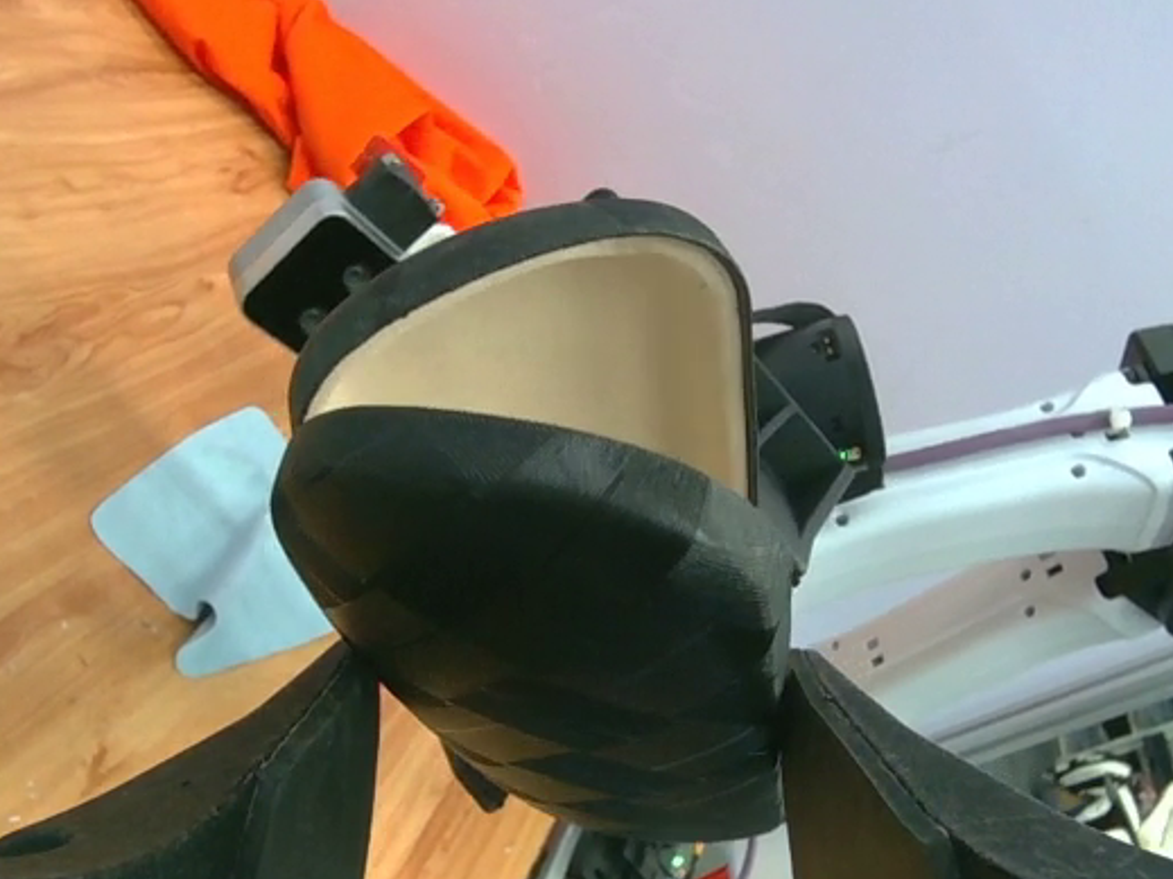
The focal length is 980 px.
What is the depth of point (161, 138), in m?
0.584
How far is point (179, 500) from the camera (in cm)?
47.5
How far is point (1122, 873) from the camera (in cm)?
6.2
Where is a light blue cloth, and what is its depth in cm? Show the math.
Position in the image: (184, 525)
Edges: (171, 449), (272, 651)
Size in pixels = √((272 − 171)² + (651 − 449)²) = 226 px
Actual size ≈ 11.3 cm
Depth = focal length × actual size / size in pixels = 980 × 11.3 / 226 = 49.0 cm
